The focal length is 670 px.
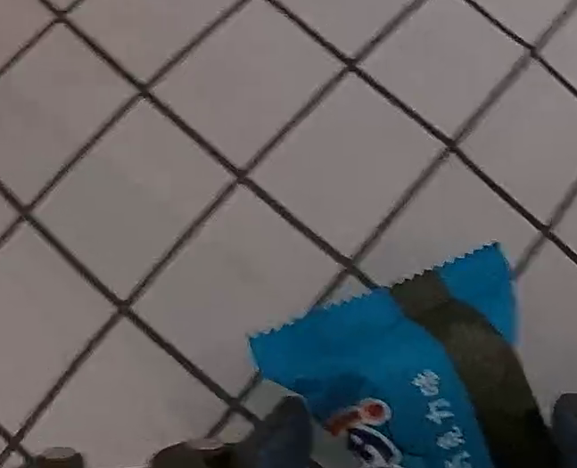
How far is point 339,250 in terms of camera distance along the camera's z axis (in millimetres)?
175

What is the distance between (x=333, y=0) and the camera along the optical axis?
0.634ft

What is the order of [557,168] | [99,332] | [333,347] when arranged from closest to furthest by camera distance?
[333,347] < [99,332] < [557,168]

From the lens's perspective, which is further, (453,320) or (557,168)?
(557,168)

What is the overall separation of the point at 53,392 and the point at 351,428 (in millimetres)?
78

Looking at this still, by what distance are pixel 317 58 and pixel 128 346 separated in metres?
0.094

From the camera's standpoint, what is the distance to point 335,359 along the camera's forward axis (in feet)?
0.440

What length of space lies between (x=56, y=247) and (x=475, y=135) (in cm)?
12.1

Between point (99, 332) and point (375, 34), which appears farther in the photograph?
point (375, 34)

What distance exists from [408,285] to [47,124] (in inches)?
4.20

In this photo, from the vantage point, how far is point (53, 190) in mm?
171

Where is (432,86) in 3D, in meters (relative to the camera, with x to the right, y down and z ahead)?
(0.041, -0.044, 0.190)

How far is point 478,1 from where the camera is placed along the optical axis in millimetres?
199

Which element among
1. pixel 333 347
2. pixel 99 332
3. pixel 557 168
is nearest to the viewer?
pixel 333 347

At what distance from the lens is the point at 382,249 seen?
17.7cm

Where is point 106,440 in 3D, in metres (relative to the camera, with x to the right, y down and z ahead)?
(-0.047, 0.050, 0.158)

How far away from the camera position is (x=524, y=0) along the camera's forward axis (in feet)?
0.661

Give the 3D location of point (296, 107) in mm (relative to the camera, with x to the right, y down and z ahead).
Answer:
(2, -35, 184)

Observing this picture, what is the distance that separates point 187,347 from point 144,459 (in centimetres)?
3.0

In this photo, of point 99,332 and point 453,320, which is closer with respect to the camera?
point 453,320

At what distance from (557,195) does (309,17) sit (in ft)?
0.298

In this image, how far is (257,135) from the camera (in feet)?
0.593

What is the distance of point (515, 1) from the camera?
0.660 feet
